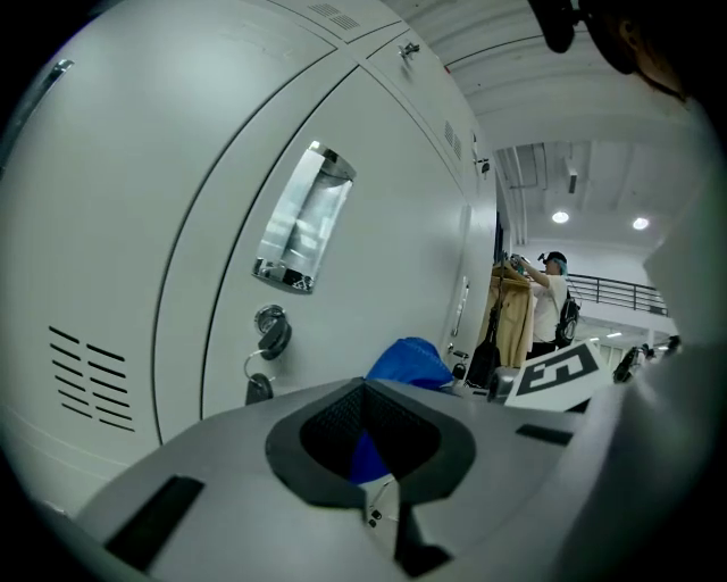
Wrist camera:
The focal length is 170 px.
Check the photo: how much farther is the spot at column 312, row 354 than the spot at column 223, row 186? (Unit: meters)
=> 0.05 metres.
From where this photo was taken, how far away is the spot at column 240, row 334? (Unit: meters)
=> 0.09 metres.
Tell me how far into the scene the spot at column 369, row 363 sits, measured from the camera. (Unit: meters)
=> 0.16 metres.
Give me the direct distance from the spot at column 223, row 186 to the spot at column 407, row 199. (Unit: meters)
=> 0.17 metres.
Distance of the spot at column 220, row 263 from the lens? (Unit: meters)
=> 0.08 metres.
